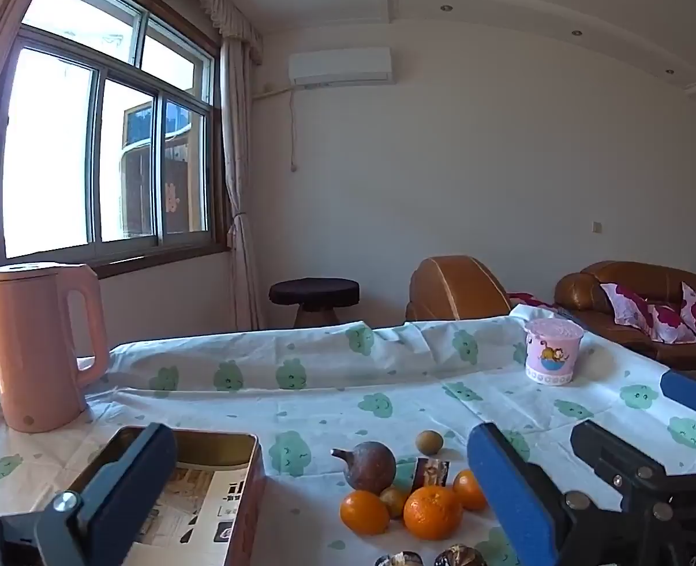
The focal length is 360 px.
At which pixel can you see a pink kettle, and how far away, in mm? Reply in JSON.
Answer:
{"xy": [41, 346], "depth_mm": 315}

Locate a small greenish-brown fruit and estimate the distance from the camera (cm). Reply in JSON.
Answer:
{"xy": [430, 442], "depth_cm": 32.6}

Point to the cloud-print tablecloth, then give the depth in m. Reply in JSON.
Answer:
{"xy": [214, 393], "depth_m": 0.440}

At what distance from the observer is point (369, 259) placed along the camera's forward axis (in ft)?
8.671

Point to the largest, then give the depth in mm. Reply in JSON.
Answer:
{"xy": [433, 512], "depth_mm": 210}

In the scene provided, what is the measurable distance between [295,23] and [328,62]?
540mm

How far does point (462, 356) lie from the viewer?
538 millimetres

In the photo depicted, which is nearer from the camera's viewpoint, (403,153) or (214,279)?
(214,279)

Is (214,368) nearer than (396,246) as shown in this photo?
Yes

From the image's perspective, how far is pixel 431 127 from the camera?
2.447 meters

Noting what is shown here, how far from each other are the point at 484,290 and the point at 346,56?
2.054m

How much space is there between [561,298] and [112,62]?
3.134 meters

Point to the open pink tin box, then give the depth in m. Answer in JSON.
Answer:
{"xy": [214, 514], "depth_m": 0.231}

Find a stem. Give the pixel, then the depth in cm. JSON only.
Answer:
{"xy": [341, 455], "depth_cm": 27.1}

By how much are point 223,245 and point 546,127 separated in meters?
2.669

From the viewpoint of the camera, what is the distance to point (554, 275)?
248.8cm

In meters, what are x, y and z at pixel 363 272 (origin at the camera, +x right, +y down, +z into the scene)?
(0.119, -0.081, 2.657)

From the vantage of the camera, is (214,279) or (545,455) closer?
(545,455)

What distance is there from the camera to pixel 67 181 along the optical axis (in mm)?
1091

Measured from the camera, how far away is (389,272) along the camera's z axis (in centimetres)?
263.9

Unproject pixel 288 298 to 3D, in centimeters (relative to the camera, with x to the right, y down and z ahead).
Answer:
(-36.8, 9.7, 218.1)

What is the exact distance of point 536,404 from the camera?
415 mm

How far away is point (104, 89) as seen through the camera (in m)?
1.173
